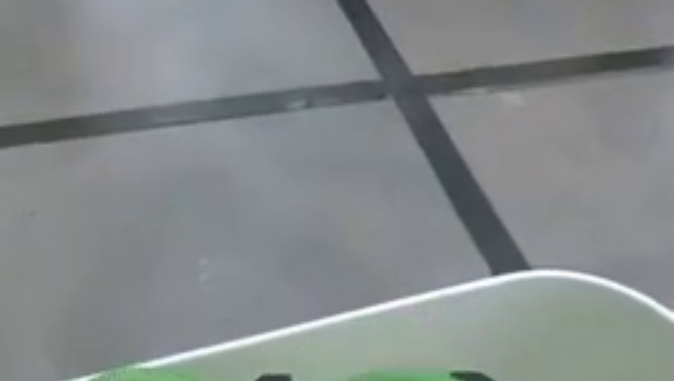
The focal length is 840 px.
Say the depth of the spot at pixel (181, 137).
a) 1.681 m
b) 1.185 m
a) 1.681 m
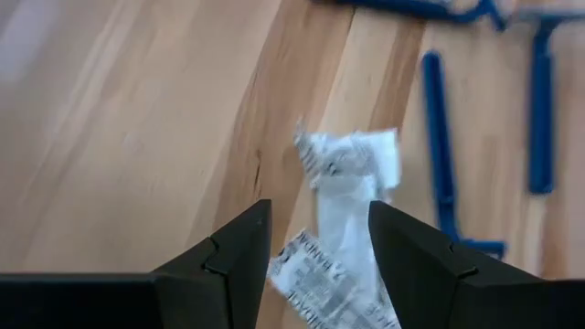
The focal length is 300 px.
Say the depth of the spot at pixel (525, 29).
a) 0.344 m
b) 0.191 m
b) 0.191 m
